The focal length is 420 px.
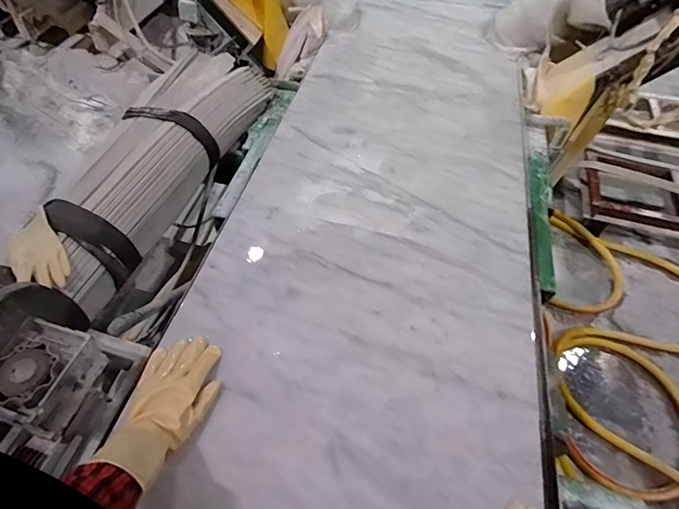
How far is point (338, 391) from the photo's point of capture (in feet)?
2.143

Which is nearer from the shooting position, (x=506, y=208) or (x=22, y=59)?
(x=506, y=208)

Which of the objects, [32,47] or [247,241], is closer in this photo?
[247,241]

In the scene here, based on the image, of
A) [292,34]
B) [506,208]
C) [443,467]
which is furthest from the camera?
[292,34]

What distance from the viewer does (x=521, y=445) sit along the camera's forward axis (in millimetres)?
634

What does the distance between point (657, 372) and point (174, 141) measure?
5.472 feet

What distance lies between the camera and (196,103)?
1.094 meters

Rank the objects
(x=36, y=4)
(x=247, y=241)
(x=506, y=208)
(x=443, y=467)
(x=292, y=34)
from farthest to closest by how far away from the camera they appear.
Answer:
(x=36, y=4), (x=292, y=34), (x=506, y=208), (x=247, y=241), (x=443, y=467)

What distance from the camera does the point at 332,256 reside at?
2.691 feet

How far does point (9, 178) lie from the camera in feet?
5.153

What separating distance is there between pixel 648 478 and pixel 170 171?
1625 mm

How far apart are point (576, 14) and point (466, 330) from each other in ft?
3.297

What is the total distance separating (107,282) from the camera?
0.864 meters

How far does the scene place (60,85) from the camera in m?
1.912

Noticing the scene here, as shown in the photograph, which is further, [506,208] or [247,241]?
[506,208]

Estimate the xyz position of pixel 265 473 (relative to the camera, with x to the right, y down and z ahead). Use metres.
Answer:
(-0.102, 0.295, 0.561)

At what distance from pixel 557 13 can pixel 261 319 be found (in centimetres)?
119.8

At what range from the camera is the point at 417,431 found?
0.626 m

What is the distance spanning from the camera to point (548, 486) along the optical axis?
2.001 ft

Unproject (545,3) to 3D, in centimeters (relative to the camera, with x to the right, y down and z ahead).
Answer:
(57.0, -70.7, 125.9)

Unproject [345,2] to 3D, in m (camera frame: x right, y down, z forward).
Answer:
(0.015, -0.800, 1.347)

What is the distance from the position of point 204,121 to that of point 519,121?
811 mm

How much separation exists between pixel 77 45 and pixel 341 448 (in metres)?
2.408
